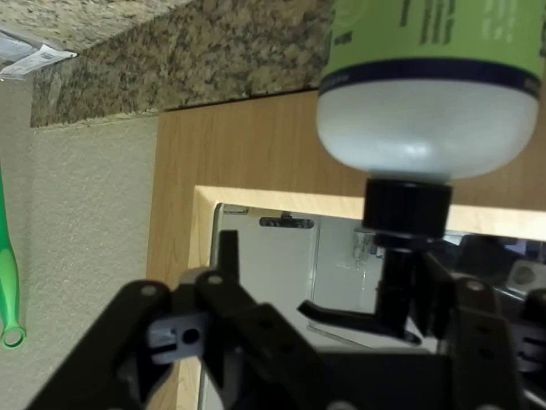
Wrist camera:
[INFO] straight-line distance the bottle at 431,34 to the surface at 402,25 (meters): 0.008
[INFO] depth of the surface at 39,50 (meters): 0.421
